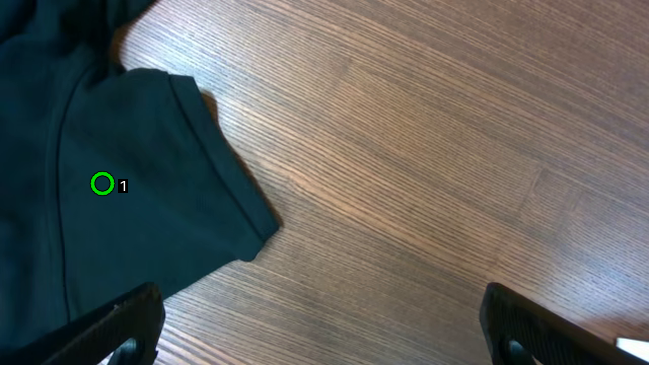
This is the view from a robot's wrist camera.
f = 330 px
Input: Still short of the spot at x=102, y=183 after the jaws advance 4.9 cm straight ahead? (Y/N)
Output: Y
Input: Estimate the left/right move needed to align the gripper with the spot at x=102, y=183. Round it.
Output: 14 cm to the left
